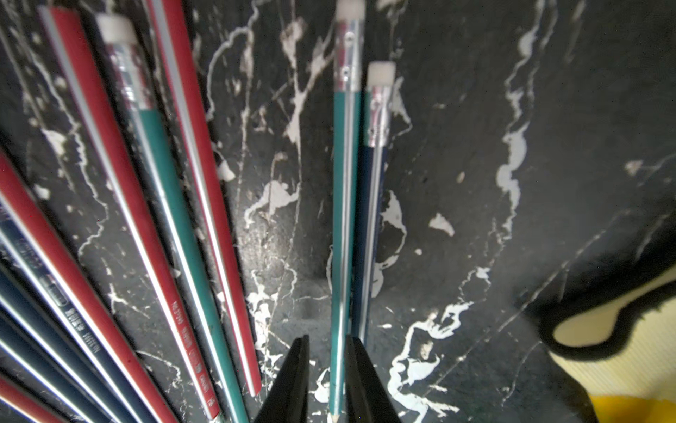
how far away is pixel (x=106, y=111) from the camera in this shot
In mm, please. 69 millimeters, roughly.
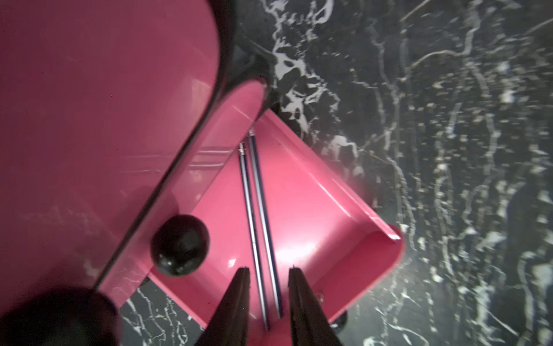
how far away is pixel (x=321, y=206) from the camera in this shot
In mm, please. 178 millimeters, roughly.
